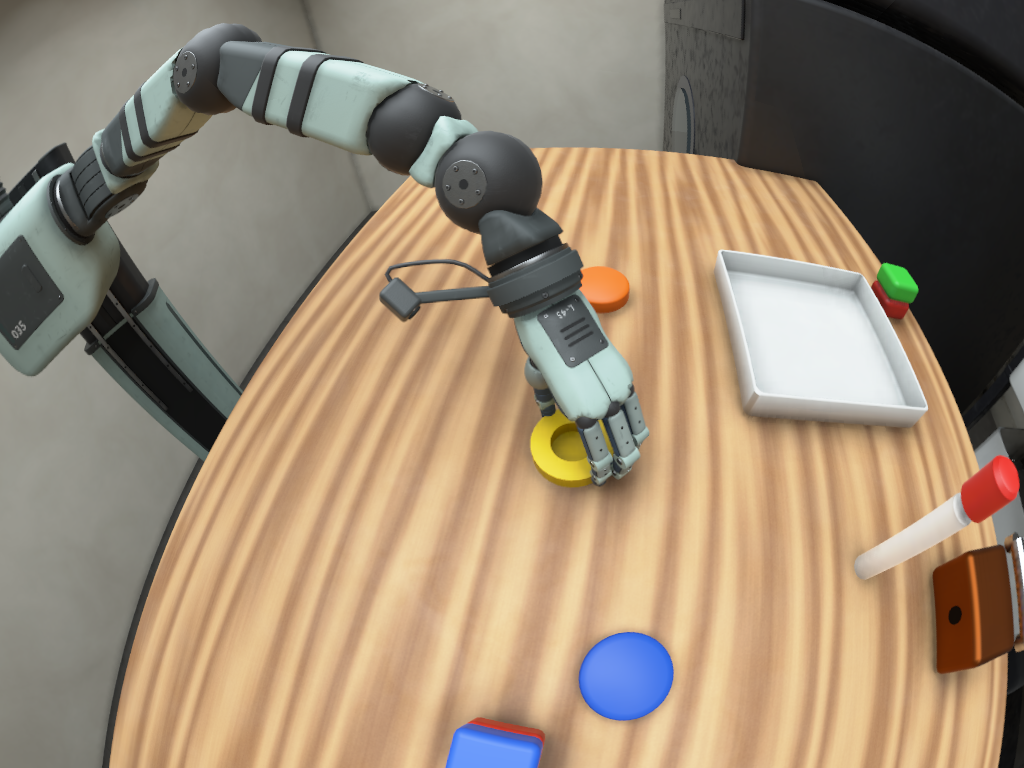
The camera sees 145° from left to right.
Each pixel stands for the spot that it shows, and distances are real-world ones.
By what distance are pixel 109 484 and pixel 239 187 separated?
135.6 centimetres

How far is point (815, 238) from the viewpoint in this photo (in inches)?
19.17

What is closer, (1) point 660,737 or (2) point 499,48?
(1) point 660,737

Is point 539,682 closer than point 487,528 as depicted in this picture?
Yes

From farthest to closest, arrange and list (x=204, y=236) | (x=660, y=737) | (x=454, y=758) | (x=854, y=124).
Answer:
(x=204, y=236) → (x=854, y=124) → (x=660, y=737) → (x=454, y=758)

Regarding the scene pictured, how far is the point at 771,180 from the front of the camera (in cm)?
62.0

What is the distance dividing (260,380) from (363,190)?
7.837 ft

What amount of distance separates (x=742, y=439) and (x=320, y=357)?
1.493 feet

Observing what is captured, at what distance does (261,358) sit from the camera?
1.68 meters

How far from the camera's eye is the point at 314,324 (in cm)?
48.6

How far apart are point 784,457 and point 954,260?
3.516ft

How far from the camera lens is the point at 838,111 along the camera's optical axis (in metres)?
0.48

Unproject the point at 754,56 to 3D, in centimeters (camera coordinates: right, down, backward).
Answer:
(44.8, -60.5, -47.7)

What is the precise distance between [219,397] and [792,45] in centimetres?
138.6

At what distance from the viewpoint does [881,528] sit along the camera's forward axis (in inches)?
9.08

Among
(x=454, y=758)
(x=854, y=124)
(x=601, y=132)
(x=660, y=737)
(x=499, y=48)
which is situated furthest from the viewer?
(x=601, y=132)

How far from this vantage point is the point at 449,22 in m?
1.43

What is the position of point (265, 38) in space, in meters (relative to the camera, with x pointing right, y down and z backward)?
(-1.208, -1.693, -1.199)

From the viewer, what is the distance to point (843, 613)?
201 mm

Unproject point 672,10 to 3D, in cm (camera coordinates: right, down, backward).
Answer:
(61.4, -143.0, -99.1)

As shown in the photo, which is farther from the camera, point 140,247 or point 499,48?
point 499,48

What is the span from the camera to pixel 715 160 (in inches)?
26.94

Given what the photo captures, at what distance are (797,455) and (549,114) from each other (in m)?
2.09
